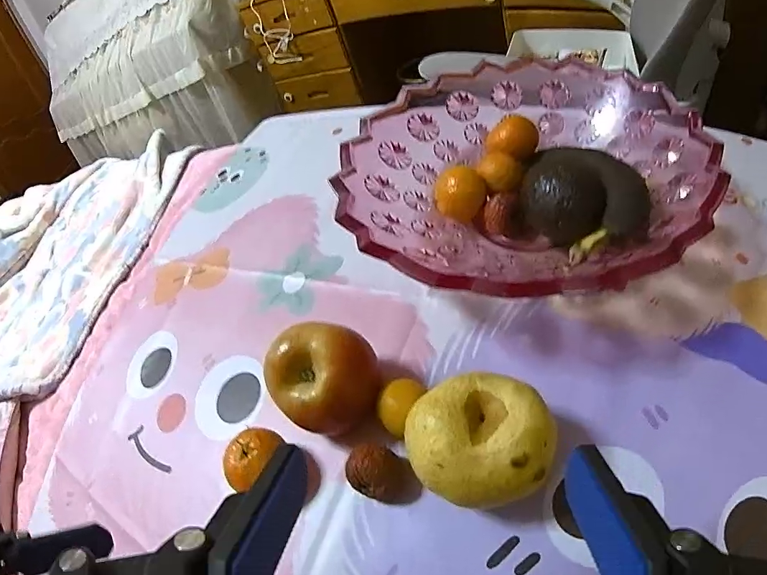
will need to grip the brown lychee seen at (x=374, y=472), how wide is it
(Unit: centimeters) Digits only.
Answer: 3.4
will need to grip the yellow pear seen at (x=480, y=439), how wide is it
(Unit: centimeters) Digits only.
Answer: 6.8
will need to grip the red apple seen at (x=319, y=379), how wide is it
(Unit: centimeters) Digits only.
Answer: 6.8
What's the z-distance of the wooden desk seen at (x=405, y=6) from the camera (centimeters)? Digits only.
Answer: 93.5
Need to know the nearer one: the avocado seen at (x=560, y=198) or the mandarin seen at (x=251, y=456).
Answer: mandarin
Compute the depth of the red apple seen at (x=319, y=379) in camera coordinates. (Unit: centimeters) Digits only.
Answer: 22.8
